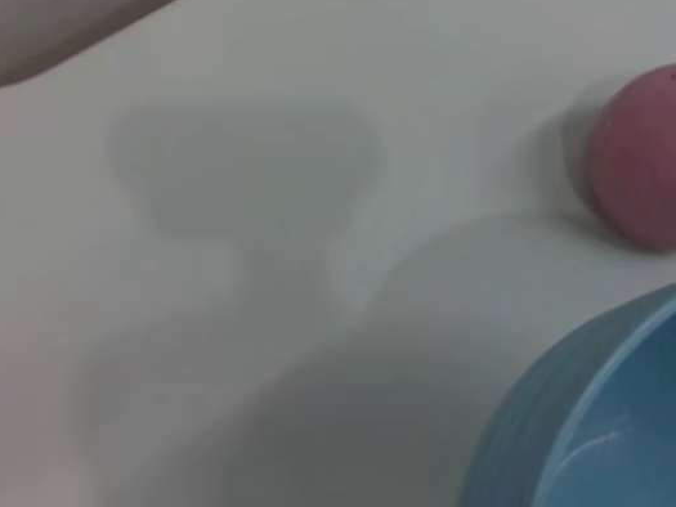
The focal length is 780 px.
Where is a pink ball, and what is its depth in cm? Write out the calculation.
Location: (635, 156)
Edge pixels: (630, 82), (630, 238)
Apparent size = 238 - 82 = 156 px
Physical size ≈ 5.3 cm
Distance = focal length × physical size / apparent size = 780 × 5.3 / 156 = 26.5 cm
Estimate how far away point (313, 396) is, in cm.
27.2
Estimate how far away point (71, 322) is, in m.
0.285
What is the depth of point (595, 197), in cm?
29.1
